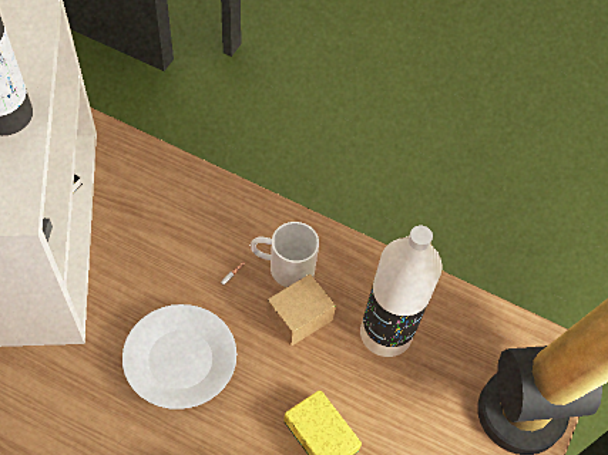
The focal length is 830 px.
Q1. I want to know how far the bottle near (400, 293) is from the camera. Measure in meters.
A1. 1.16 m

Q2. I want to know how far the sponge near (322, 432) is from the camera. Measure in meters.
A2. 1.24 m

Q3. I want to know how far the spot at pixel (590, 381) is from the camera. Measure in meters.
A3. 1.03 m

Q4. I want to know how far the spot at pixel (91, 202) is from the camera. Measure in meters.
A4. 1.47 m

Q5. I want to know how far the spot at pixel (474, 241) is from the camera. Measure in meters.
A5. 2.41 m

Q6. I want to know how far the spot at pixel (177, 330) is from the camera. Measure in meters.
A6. 1.35 m

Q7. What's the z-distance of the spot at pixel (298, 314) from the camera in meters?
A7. 1.32 m

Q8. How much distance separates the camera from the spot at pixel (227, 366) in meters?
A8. 1.31 m

